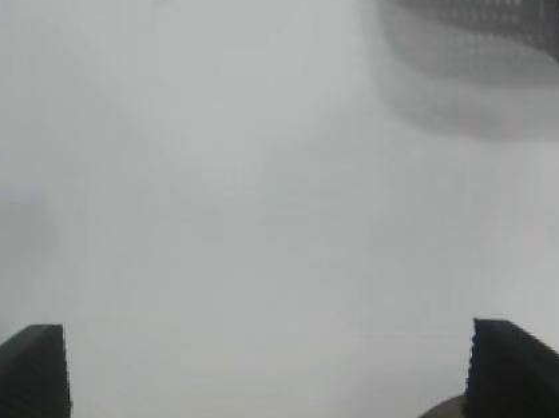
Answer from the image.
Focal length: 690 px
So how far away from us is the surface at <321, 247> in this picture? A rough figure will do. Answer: 32 cm
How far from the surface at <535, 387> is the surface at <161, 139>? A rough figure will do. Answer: 25 cm
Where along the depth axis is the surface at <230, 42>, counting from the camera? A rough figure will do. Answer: 34 cm
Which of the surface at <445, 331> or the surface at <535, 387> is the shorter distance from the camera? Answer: the surface at <535, 387>
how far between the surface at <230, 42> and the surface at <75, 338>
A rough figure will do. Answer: 16 cm
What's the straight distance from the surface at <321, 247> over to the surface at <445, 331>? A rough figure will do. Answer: 7 cm
